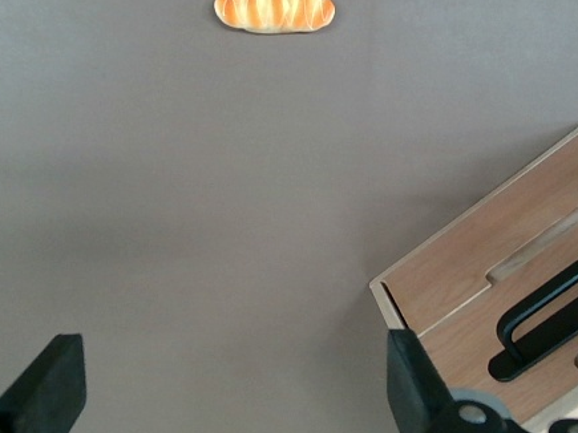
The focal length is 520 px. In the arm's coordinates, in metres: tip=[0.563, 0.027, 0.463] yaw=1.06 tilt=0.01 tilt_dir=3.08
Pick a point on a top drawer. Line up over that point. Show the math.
Top drawer: pixel (534, 258)
Where the gripper would land: (259, 133)
Gap right in the image: about 0.248 m
Gap up in the image: about -0.095 m
Image right, in the arm's axes = (cos(yaw), sin(yaw)) = (cos(1.06), sin(1.06)) = (0.489, 0.872)
Image up, in the arm's axes = (-sin(yaw), cos(yaw)) = (-0.872, 0.489)
Move = gap right * image right + gap up * image up = 0.248 * (0.489, 0.872) + (-0.095) * (-0.872, 0.489) = (0.204, 0.170) m
New position = tip + move = (0.563, 0.027) + (0.204, 0.170) = (0.767, 0.197) m
Length of the move = sqrt(0.204^2 + 0.170^2) = 0.266 m
Lined up before moving (within 0.02 m)? 0.266 >= 0.02, so no
